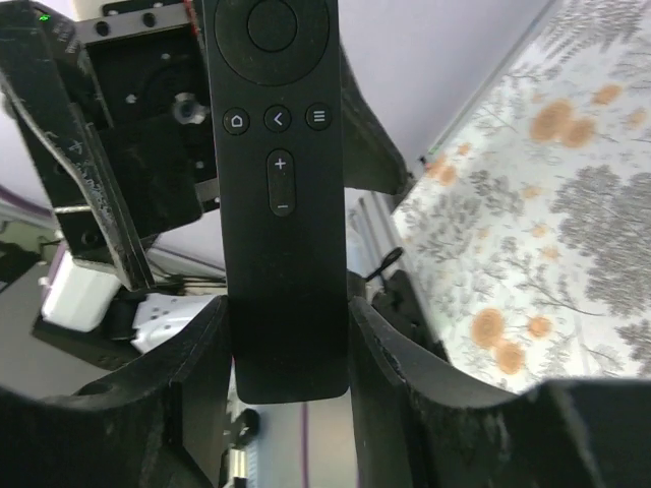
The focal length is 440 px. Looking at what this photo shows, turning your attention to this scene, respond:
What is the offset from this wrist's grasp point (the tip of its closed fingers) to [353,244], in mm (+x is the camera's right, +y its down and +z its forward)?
(57, -19, 585)

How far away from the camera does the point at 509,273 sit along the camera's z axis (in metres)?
0.442

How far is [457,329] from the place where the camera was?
18.74 inches

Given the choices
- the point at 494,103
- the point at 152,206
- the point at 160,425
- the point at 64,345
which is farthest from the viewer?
the point at 494,103

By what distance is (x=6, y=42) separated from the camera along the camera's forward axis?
147mm

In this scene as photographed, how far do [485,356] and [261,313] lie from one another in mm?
352

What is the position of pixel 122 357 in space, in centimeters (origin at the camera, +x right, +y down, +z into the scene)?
(-22.6, 12.6, 47.0)

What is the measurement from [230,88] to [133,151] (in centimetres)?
8.3

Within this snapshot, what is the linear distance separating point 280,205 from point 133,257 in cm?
4.6

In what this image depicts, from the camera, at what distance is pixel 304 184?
0.430 ft

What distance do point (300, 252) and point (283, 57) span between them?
5.7 centimetres

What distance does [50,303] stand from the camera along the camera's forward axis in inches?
16.41

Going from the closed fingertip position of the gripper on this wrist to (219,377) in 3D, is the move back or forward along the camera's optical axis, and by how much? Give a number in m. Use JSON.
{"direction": "back", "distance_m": 0.051}

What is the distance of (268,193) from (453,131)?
542mm

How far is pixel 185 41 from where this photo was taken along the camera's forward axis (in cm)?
19.8

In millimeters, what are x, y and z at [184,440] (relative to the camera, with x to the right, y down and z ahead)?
(-23, 32, 69)

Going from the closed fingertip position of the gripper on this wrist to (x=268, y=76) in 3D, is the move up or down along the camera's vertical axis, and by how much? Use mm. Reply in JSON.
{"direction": "up", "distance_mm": 68}

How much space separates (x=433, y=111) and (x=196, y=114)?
0.545m

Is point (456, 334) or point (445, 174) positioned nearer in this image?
point (456, 334)

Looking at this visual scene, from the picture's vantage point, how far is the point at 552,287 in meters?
0.397

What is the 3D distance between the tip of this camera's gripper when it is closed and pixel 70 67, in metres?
0.127

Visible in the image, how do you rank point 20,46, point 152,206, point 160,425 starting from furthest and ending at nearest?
point 152,206 → point 20,46 → point 160,425

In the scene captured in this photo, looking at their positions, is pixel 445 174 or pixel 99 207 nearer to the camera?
pixel 99 207

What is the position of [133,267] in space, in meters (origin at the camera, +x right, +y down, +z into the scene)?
(-0.057, 0.007, 0.126)

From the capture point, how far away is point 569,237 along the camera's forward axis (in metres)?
0.400

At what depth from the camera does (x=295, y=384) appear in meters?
0.143
